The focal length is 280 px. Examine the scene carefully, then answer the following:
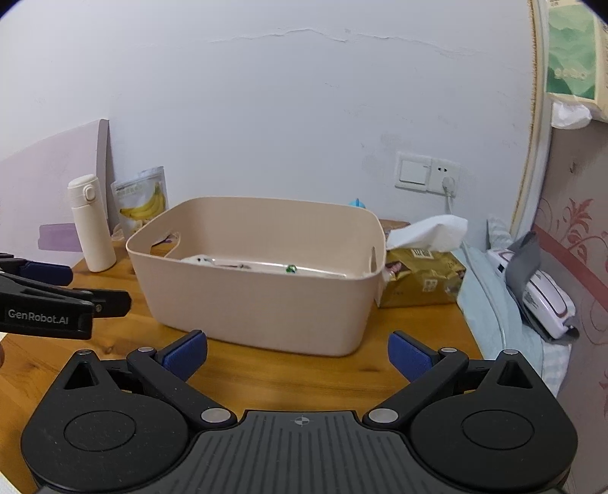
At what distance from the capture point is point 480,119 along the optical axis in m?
0.536

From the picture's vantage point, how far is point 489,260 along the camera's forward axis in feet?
1.641

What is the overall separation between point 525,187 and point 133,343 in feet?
3.110

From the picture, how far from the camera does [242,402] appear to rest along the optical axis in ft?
0.849

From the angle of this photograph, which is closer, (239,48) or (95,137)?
(239,48)

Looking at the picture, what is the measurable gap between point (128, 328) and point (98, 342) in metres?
0.050

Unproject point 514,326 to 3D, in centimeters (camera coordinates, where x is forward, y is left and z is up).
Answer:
(38.5, -37.2, -10.2)

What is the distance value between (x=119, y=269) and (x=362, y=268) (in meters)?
0.436

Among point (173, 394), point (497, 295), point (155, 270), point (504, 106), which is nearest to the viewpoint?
point (173, 394)

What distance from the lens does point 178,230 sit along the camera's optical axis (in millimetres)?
408

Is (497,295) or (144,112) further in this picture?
(144,112)

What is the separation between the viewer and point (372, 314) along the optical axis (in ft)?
1.255

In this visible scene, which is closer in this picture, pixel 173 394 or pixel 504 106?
pixel 173 394

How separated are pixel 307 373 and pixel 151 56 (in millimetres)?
794

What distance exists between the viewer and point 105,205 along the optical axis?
0.664m

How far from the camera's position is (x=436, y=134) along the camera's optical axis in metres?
0.576

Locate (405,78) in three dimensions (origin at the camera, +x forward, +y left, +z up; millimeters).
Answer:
(516, -240, 435)

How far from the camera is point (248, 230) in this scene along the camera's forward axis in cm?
45.3

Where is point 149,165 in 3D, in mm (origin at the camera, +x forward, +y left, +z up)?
(664, 414, 280)

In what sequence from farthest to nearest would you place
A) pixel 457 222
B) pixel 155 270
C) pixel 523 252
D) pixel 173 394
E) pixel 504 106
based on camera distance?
pixel 504 106, pixel 523 252, pixel 457 222, pixel 155 270, pixel 173 394

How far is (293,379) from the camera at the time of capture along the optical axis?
288 millimetres

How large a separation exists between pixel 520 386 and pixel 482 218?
2.519 feet

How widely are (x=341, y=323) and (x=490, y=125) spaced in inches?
26.20
